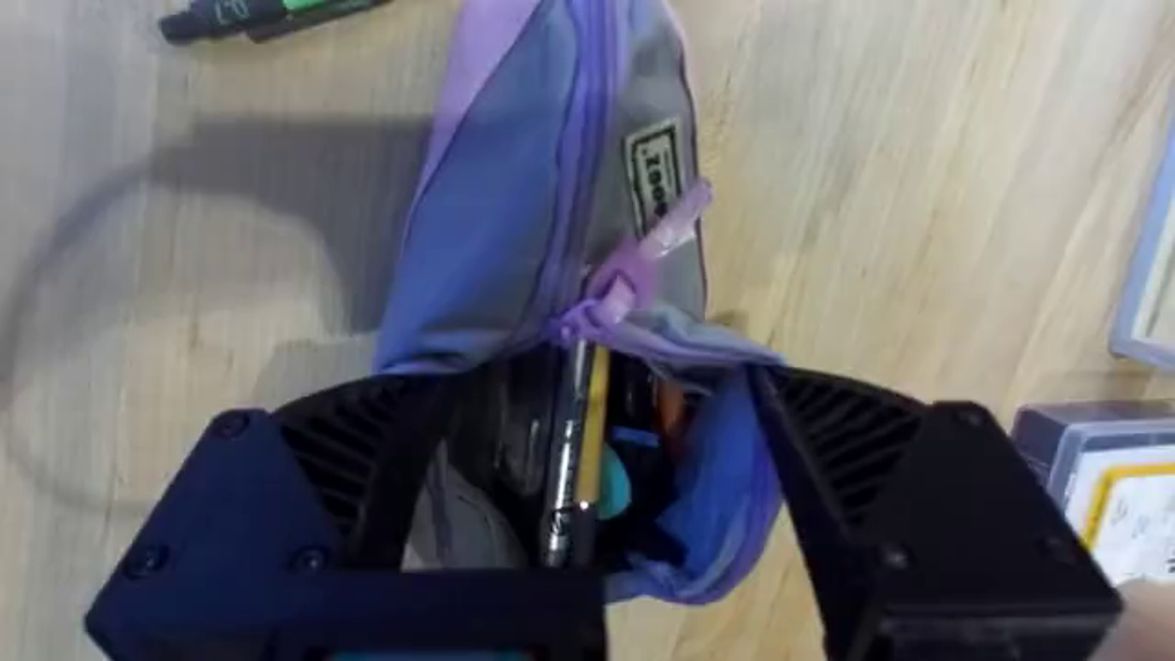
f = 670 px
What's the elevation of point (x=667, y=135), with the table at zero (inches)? 1.9 inches
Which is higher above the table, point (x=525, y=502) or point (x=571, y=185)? point (x=571, y=185)
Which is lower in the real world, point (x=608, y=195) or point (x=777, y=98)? point (x=777, y=98)
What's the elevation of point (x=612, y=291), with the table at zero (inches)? 2.6 inches
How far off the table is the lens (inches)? 9.3 inches
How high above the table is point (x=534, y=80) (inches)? 1.9 inches
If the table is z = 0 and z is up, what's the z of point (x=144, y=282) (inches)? 0.0 inches
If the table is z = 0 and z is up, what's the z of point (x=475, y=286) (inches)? 2.4 inches
